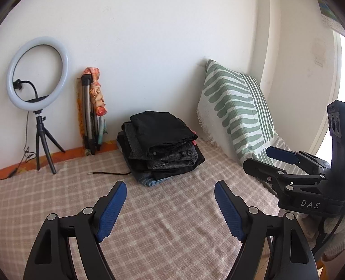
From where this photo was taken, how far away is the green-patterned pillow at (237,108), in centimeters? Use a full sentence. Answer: The green-patterned pillow at (237,108) lies at roughly 58.8 centimeters from the camera.
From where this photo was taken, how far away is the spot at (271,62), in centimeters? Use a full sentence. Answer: The spot at (271,62) lies at roughly 84.7 centimeters from the camera.
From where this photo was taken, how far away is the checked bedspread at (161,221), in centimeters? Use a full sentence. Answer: The checked bedspread at (161,221) lies at roughly 30.3 centimeters from the camera.
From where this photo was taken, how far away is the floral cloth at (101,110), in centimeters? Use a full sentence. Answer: The floral cloth at (101,110) lies at roughly 42.0 centimeters from the camera.
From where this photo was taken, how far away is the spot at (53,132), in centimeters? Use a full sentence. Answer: The spot at (53,132) lies at roughly 38.7 centimeters from the camera.
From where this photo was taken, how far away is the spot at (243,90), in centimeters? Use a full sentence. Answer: The spot at (243,90) lies at roughly 69.0 centimeters from the camera.
